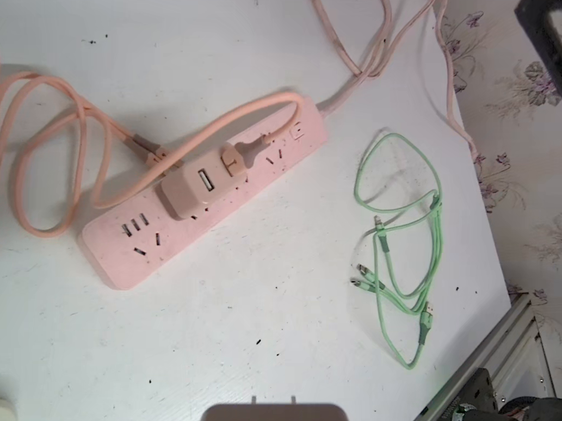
Operator: Looking at this picture, how long is the pink adapter at <197, 187>?
A) 2 centimetres
B) 5 centimetres
C) 3 centimetres
D) 1 centimetre
Robot: B) 5 centimetres
